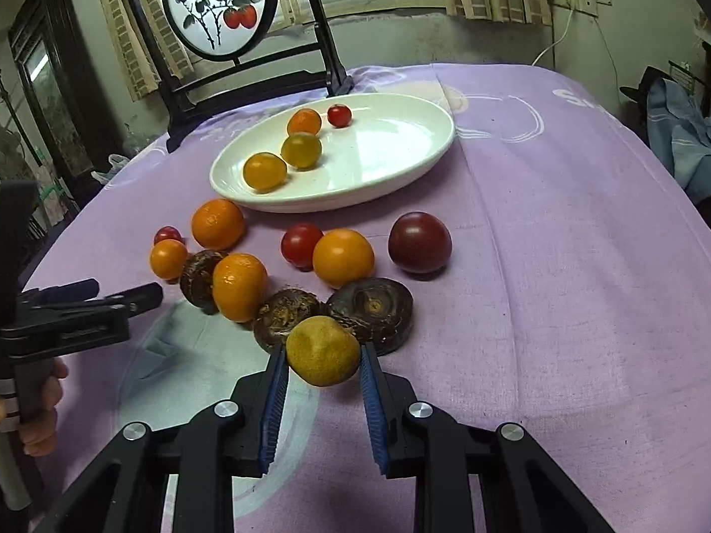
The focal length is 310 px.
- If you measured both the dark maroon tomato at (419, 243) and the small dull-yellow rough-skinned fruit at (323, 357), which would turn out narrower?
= small dull-yellow rough-skinned fruit
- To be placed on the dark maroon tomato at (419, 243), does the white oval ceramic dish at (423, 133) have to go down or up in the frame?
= down
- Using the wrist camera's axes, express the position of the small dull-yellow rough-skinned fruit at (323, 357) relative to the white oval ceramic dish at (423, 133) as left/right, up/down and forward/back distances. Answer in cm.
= left: 11; down: 18; back: 19
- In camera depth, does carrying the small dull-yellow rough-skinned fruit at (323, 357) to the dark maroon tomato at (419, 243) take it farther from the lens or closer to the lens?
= farther
